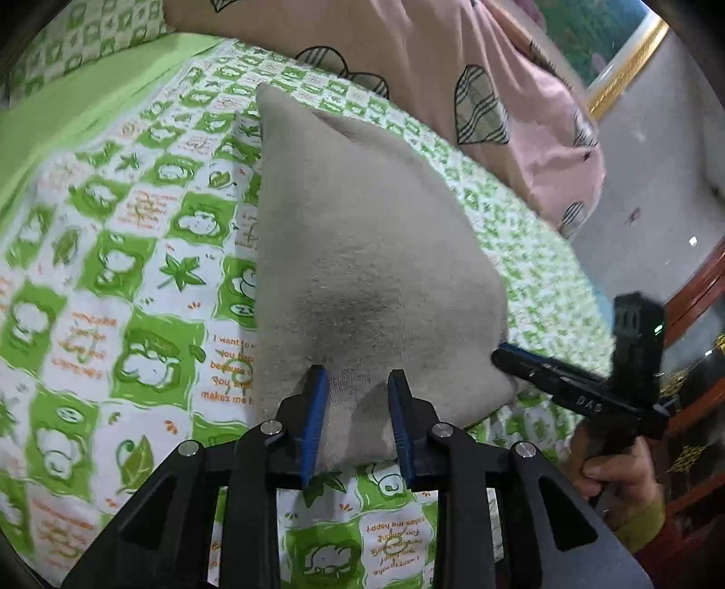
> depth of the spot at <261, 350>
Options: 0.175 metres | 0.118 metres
0.118 metres
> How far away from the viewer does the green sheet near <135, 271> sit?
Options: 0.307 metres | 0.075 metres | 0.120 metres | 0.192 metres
0.120 metres
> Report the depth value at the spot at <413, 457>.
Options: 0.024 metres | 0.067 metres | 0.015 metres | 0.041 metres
0.067 metres
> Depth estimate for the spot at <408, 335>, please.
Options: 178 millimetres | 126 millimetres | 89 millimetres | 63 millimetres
126 millimetres
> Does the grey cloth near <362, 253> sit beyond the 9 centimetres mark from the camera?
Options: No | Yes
Yes
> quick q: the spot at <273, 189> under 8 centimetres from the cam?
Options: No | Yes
No
